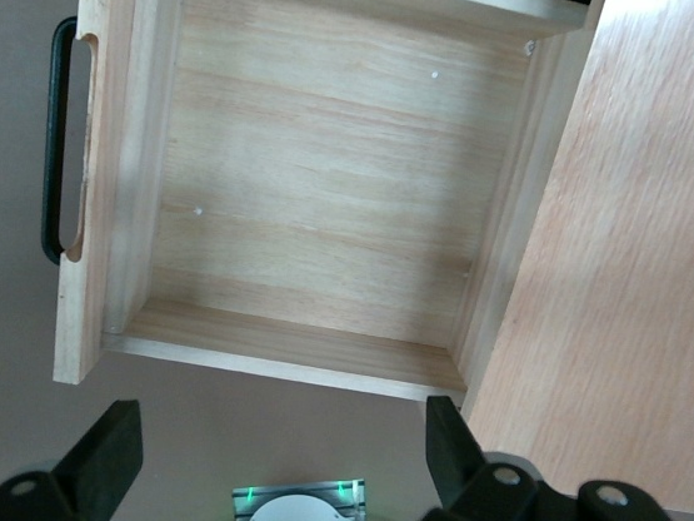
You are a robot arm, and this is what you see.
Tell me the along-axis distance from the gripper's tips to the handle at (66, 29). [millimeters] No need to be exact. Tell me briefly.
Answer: Roughly 164 millimeters.
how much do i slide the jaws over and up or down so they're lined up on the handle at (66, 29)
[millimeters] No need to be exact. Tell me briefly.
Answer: 142 millimeters to the left and 151 millimeters up, roughly.
